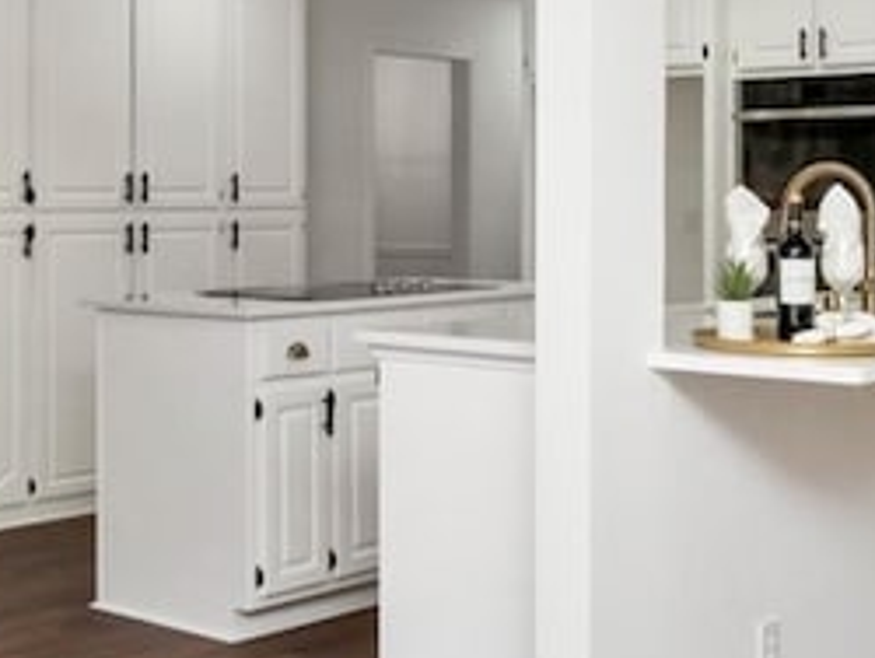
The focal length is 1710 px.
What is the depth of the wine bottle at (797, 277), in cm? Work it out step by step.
Edge pixels: (793, 213), (793, 341)
Real size ≈ 25.2 cm
Size in the image = 341 - 213 = 128 px
Depth = focal length · real size / size in the image = 1710 · 25.2 / 128 = 336.7 cm
